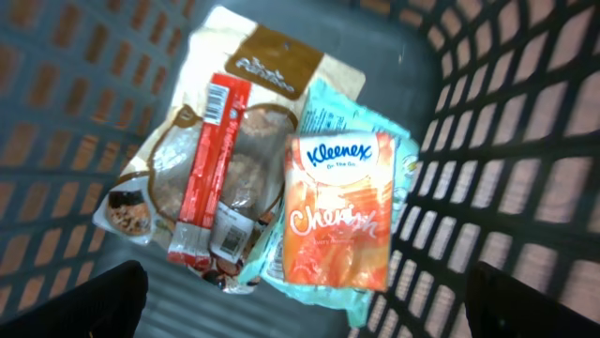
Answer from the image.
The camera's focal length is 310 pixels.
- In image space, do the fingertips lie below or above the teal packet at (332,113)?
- below
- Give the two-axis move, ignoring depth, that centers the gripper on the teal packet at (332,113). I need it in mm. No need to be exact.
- right 18 millimetres; up 27 millimetres
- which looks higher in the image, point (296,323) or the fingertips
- the fingertips
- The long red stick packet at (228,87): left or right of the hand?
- left
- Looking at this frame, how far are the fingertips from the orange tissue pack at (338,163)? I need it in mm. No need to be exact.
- 58 millimetres
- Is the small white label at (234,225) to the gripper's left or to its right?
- left
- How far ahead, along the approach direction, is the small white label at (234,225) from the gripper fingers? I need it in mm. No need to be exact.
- 131 millimetres
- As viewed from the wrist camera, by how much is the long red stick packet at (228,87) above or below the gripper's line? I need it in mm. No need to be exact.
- up 23 millimetres
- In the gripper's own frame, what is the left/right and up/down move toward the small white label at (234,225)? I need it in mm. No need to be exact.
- left 53 millimetres; down 77 millimetres
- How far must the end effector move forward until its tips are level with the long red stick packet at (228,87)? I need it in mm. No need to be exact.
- 182 millimetres
